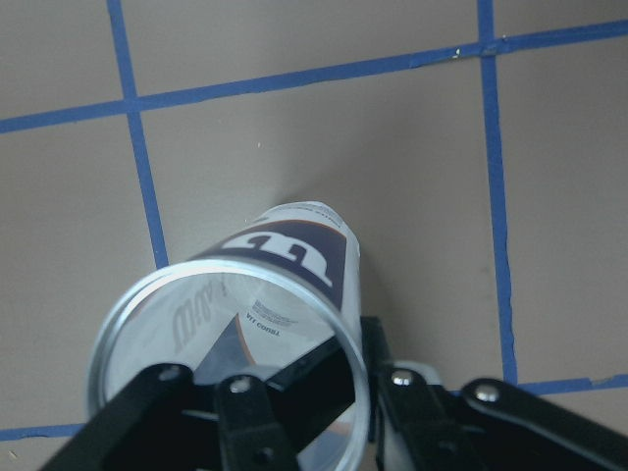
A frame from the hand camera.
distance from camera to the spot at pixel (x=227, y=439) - 3.3 inches
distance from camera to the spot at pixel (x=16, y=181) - 13.3 inches
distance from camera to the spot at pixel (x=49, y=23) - 12.5 inches
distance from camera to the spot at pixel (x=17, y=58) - 12.7 inches
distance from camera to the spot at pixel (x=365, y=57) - 12.0 inches
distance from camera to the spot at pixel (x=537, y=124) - 11.9 inches
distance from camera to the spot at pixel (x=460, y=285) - 12.7 inches
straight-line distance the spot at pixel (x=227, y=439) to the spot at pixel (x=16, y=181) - 13.2 inches
